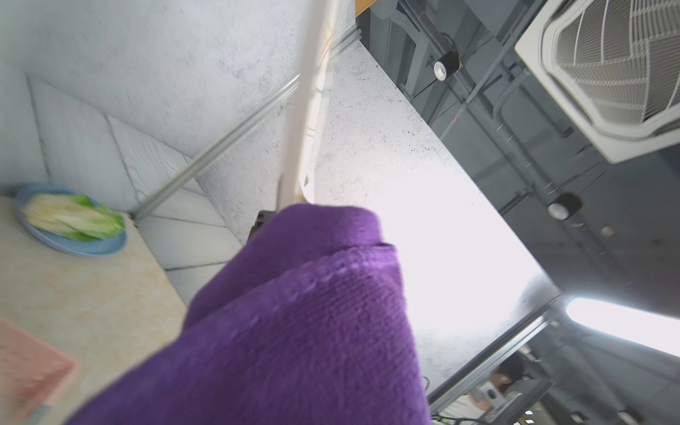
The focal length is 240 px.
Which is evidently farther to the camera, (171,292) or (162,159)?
(162,159)

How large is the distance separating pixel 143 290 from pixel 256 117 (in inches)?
20.79

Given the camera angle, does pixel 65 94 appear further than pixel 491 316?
No

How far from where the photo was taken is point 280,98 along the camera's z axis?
29.12 inches

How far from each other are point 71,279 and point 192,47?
55.0 centimetres

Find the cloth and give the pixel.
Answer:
[293,312]

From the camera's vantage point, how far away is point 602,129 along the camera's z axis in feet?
1.755

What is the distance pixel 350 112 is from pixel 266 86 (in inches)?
11.37

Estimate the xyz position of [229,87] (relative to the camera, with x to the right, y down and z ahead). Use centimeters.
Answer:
(-36.2, -39.1, 73.7)

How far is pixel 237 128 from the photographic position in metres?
0.721

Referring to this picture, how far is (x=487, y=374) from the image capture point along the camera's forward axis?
2.214 feet

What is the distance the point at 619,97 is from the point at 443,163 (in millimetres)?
393

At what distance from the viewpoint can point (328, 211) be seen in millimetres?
71

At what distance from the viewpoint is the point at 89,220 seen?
16.49 inches

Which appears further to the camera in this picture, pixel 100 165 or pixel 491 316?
pixel 491 316

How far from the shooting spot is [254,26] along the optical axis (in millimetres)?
642

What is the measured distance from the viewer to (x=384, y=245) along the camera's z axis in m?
0.069

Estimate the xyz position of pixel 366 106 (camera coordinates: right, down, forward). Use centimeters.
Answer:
(7.2, -36.2, 80.2)
